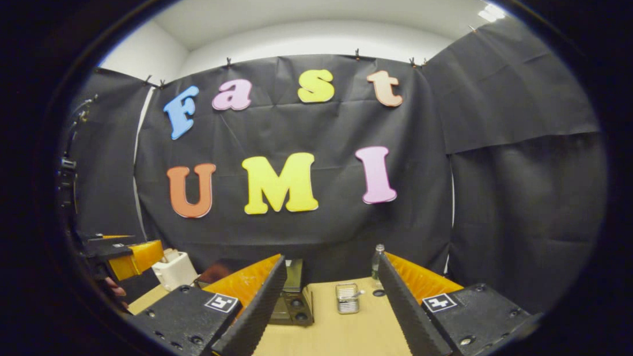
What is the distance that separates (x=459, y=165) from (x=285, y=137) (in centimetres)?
89.3

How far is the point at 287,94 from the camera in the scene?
0.907 meters

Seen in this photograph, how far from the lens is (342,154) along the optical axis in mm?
865

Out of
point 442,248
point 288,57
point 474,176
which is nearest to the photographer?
point 474,176

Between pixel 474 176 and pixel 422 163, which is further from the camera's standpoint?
pixel 422 163

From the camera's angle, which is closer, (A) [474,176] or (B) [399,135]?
(A) [474,176]

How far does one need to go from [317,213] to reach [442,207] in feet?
2.125

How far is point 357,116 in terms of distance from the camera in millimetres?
886

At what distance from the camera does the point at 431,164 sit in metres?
0.818

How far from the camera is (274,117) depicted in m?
0.885

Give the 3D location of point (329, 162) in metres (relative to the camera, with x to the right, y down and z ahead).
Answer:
(0.062, -0.085, 0.863)

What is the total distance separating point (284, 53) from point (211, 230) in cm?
128.6

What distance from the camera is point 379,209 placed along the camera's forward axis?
2.663 feet

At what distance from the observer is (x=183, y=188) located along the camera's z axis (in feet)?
2.540

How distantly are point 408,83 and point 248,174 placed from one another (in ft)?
3.664

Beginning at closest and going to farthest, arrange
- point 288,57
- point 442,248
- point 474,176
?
1. point 474,176
2. point 442,248
3. point 288,57

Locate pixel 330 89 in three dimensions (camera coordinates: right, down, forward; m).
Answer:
(0.068, -0.562, 0.919)

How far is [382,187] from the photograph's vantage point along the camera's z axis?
2.678 ft

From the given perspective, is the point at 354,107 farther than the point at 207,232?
Yes

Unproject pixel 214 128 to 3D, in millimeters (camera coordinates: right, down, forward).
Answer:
(-547, -301, 842)

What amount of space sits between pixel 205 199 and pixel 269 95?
699 millimetres

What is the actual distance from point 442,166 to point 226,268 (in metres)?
1.118

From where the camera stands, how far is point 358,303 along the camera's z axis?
18.86 inches
